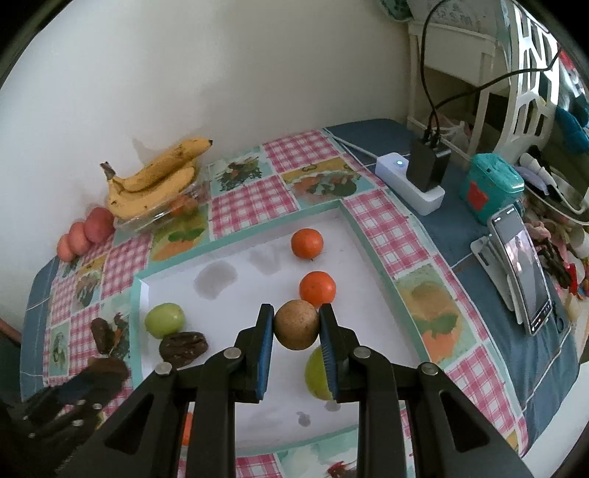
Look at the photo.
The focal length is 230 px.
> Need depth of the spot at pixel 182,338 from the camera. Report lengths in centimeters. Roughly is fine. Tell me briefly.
Looking through the camera, the spot at pixel 182,338 is about 20cm away.
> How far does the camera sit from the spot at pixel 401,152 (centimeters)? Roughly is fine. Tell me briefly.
Along the camera's viewing axis, the spot at pixel 401,152 is 36cm out.
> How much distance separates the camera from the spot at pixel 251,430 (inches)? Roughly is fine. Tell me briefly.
The estimated depth of the spot at pixel 251,430 from the camera is 6in.
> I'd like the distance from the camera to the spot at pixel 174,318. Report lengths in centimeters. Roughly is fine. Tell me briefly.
The spot at pixel 174,318 sits 21cm from the camera.
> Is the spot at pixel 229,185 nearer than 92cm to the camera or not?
Yes
